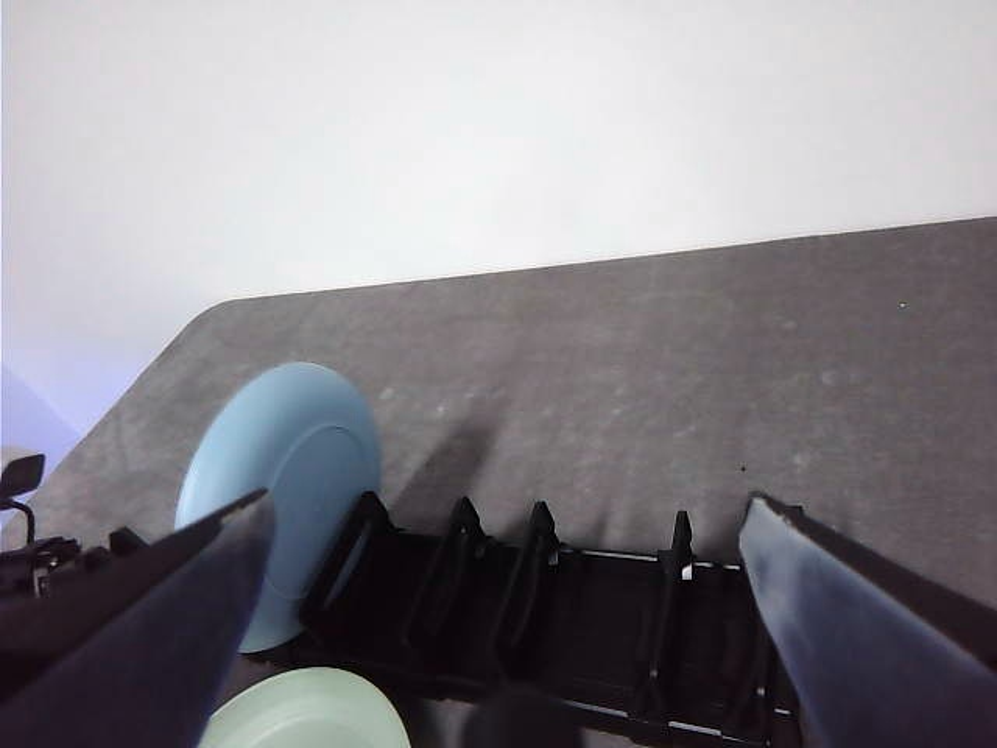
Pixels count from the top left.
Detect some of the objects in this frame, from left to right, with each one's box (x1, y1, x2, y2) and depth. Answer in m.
blue plate: [174, 363, 380, 653], 0.449 m
light green plate: [199, 667, 410, 748], 0.497 m
black dish rack: [255, 492, 801, 748], 0.401 m

